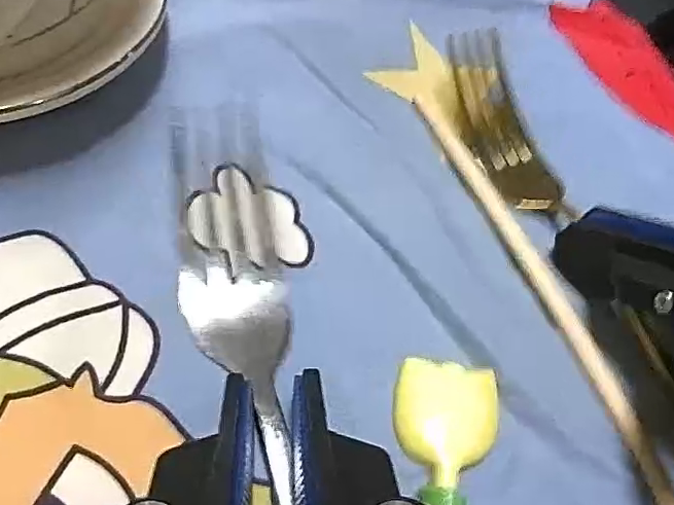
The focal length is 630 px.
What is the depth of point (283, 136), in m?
0.171
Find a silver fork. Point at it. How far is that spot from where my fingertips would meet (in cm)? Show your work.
Where the fingertips would meet: at (275, 405), depth ~ 13.1 cm
Silver fork: at (233, 291), depth ~ 14.4 cm
Ahead = object depth - fingertip depth = 14.4 - 13.1 = 1.3 cm
Right of the fingertips ~ -1.0 cm
Down from the fingertips ~ -2.3 cm
Total distance = sqrt(ahead**2 + right**2 + down**2) = sqrt(1.3**2 + (-1.0)**2 + (-2.3)**2) = 2.8 cm
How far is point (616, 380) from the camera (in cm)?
15.0
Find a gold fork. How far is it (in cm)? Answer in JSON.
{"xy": [490, 119], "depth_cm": 19.3}
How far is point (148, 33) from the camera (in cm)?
15.6
